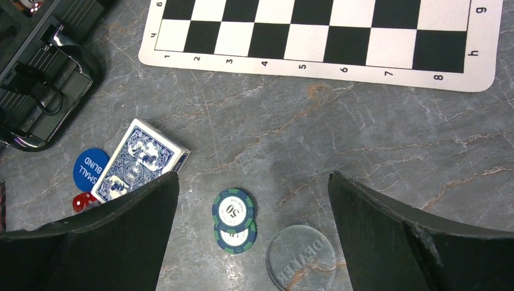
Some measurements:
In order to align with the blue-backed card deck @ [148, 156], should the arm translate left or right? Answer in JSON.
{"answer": "left"}
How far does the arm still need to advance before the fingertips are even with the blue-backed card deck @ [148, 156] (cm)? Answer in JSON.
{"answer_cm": 7.0}
